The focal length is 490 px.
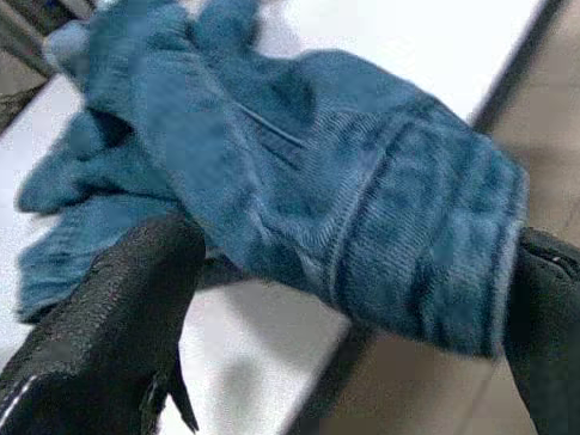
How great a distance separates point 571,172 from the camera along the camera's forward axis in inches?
34.42

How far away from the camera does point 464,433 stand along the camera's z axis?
0.76 metres

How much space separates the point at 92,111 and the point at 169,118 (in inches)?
4.89

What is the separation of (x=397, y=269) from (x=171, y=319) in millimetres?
39

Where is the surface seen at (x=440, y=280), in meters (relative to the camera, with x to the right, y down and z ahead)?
(0.025, 0.010, 0.081)

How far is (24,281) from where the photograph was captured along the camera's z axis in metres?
0.28

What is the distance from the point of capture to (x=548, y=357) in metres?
0.07

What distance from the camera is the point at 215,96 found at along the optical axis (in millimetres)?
214

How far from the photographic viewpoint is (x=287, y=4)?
355mm

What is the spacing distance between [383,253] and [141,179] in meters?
0.21

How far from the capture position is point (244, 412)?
0.606ft

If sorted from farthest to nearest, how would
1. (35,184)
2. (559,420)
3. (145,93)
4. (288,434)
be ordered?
(35,184), (145,93), (288,434), (559,420)

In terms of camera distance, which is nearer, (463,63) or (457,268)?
(457,268)

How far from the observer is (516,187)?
8.7 centimetres

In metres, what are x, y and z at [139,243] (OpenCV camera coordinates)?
(-0.024, 0.004, 0.079)

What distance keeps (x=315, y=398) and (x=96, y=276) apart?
121 mm

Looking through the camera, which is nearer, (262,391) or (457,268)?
(457,268)

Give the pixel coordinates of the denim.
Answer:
(312, 160)
